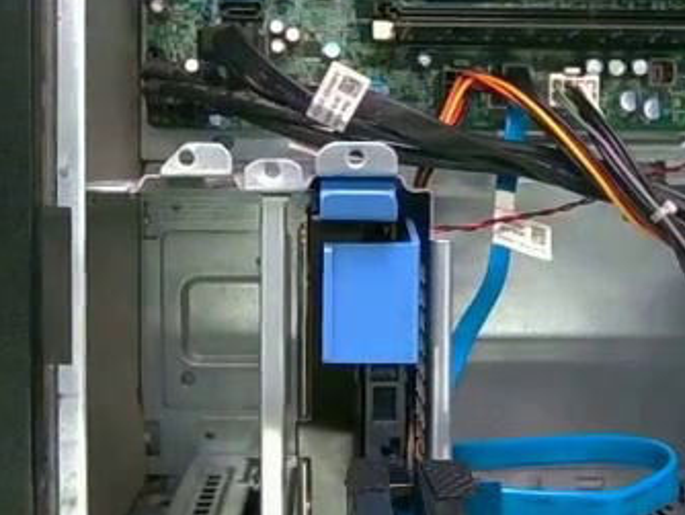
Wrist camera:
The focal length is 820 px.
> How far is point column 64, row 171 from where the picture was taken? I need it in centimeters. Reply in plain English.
From the lens, point column 64, row 171 is about 16.4 centimeters away.
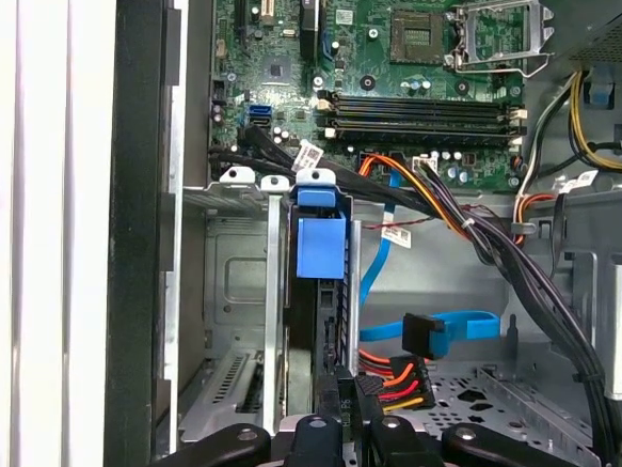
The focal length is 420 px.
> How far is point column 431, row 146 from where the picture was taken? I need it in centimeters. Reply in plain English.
From the lens, point column 431, row 146 is about 32.5 centimeters away.
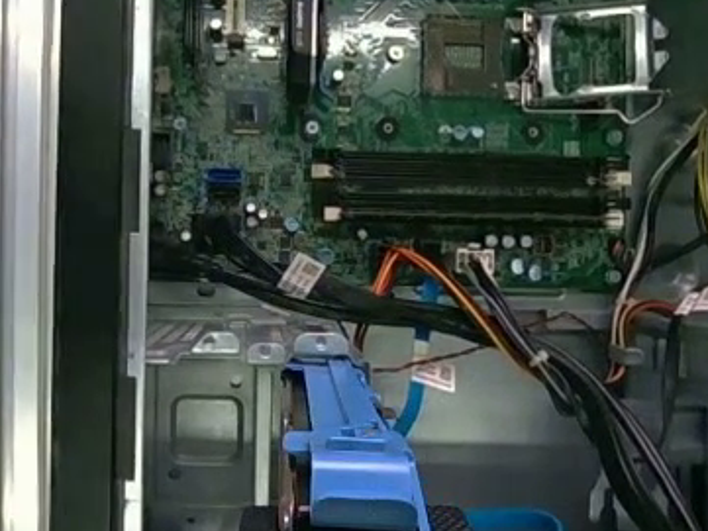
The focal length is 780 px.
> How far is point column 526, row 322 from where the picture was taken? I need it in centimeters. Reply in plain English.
From the lens, point column 526, row 322 is about 40.9 centimeters away.
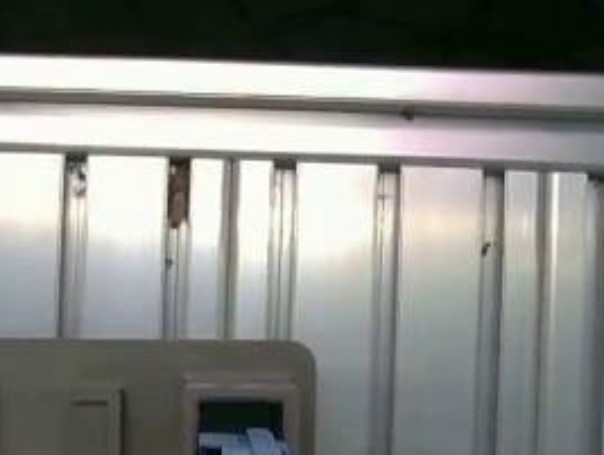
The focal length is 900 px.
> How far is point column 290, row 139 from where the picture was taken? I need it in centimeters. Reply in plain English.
From the lens, point column 290, row 139 is about 34.8 centimeters away.
